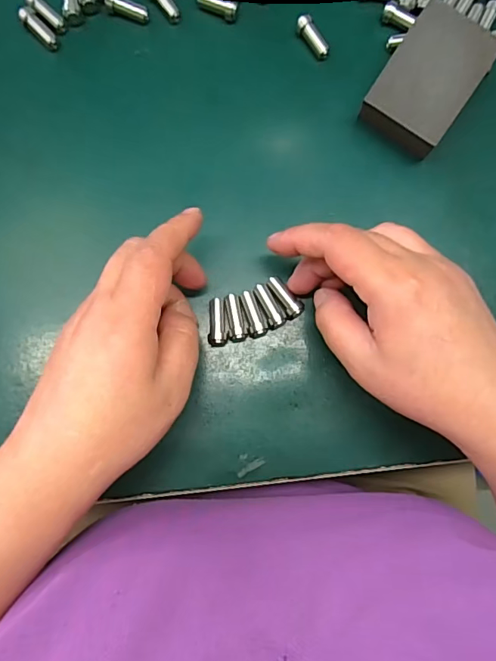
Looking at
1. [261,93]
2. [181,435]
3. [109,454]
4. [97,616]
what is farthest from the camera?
[261,93]

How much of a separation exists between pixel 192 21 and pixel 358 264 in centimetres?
20.8

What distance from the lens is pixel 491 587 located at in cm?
19.8

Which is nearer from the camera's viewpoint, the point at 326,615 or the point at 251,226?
the point at 326,615

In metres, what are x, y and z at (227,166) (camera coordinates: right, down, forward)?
(-0.013, -0.102, 0.301)

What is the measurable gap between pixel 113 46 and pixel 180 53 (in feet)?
0.139

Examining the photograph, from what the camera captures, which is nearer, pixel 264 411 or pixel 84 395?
pixel 84 395

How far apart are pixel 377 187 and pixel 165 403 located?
0.617 ft

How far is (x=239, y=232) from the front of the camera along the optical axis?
0.977 feet

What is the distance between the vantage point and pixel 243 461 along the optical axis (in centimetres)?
27.5

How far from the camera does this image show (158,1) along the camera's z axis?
0.306 metres

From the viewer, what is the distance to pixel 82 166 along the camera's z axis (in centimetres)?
30.6

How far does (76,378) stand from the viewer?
20.6 cm

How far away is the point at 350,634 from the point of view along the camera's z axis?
0.591 ft

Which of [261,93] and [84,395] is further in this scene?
[261,93]

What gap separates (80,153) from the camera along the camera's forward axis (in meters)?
0.305

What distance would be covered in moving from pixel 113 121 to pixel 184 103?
0.151 ft

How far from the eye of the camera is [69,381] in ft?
0.680

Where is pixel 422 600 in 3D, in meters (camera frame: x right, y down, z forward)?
(0.068, 0.106, 0.189)

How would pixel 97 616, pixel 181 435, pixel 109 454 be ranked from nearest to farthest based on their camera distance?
1. pixel 97 616
2. pixel 109 454
3. pixel 181 435

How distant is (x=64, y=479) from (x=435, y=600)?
0.158m

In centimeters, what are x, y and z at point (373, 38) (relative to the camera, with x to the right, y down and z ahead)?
(8.0, -18.8, 31.4)

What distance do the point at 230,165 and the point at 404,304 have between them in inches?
5.91
